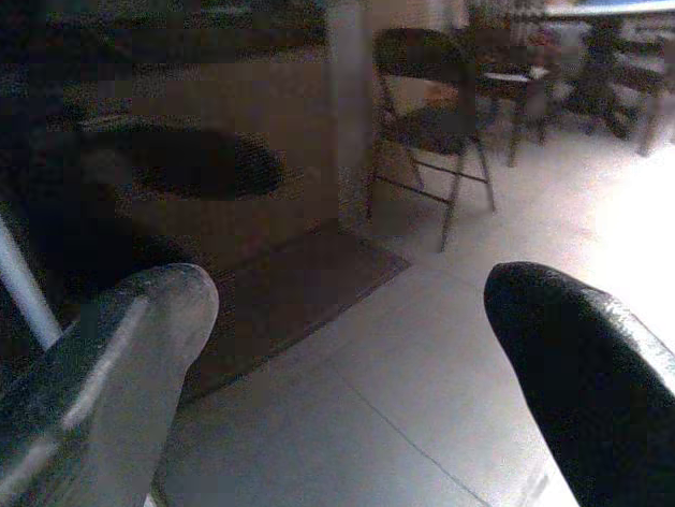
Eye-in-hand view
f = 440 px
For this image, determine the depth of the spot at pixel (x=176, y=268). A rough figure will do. 10 cm.
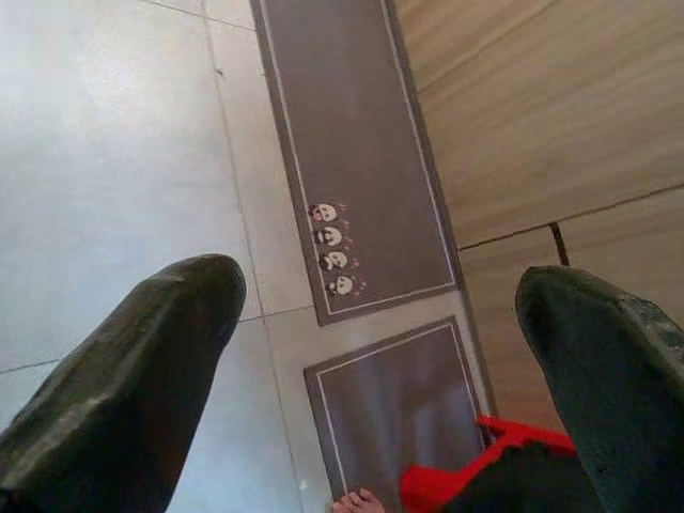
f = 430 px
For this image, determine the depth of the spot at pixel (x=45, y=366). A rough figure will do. 55 cm.
